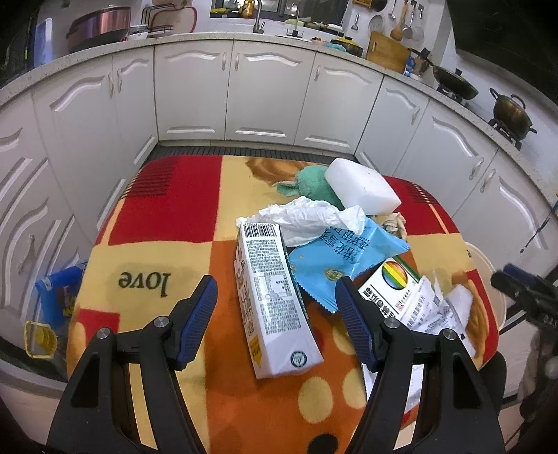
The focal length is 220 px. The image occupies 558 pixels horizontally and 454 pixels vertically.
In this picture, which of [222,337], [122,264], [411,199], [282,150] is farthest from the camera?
[282,150]

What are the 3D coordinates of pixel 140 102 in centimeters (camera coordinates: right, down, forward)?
(-70.0, -65.0, 80.7)

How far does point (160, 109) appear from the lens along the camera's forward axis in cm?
102.9

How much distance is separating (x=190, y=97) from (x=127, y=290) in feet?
4.07

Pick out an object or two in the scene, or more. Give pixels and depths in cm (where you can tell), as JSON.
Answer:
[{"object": "green cloth", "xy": [310, 182], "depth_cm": 23.5}, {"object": "rainbow-printed box", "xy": [386, 283], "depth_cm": 18.1}, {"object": "blue bag", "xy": [57, 297]}, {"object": "white foam block", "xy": [362, 187], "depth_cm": 18.8}, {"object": "white drink carton", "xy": [273, 300], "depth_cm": 13.4}, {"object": "blue wrapper", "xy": [334, 258], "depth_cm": 18.9}]

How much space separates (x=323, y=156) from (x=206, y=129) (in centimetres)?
81.7

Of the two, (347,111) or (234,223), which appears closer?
(234,223)

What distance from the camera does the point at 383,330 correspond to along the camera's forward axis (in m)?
0.07

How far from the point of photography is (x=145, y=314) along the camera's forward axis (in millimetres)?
152

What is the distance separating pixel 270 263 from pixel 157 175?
0.23 m

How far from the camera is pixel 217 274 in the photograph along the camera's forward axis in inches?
7.62

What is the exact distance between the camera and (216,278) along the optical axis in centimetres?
19.0

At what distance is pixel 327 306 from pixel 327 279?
2.8cm

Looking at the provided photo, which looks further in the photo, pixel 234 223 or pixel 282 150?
pixel 282 150

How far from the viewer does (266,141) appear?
132.1 centimetres

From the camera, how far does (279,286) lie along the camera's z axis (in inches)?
5.59

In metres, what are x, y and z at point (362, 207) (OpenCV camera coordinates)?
(0.084, -0.020, 0.197)

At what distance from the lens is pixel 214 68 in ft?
2.97
